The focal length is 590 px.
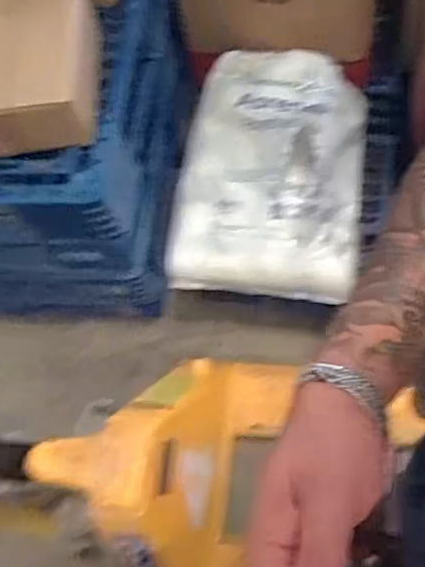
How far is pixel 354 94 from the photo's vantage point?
55.54 inches

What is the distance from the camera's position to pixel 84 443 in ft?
3.237

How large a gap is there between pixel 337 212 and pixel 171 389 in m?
0.507

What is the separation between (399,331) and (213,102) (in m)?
1.127

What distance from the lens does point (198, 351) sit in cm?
152.6

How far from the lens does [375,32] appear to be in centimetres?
150.4

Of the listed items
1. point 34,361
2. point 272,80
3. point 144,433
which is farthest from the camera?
point 34,361

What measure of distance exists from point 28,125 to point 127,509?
2.089 feet

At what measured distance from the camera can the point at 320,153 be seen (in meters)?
1.252

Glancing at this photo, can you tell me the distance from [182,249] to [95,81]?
0.386 m

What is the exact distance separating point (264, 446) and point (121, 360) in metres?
0.447

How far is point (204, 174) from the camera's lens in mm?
1281

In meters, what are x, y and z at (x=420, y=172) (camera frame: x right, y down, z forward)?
(0.133, -0.071, 0.359)

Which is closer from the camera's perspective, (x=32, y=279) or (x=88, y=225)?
(x=88, y=225)

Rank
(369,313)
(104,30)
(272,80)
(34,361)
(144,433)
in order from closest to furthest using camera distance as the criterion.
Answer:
(369,313) < (144,433) < (104,30) < (272,80) < (34,361)

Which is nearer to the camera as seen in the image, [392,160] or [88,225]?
[88,225]

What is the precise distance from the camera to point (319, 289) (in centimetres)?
124.1

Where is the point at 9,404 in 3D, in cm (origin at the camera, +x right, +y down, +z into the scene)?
(-48.6, 28.9, 152.8)

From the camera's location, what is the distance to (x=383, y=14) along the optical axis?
1.483 metres

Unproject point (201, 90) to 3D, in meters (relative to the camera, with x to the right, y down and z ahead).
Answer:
(-0.025, -0.464, 1.389)

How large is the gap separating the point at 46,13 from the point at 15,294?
2.140ft

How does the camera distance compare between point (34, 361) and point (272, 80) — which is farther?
point (34, 361)

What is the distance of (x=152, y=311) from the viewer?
1.457m
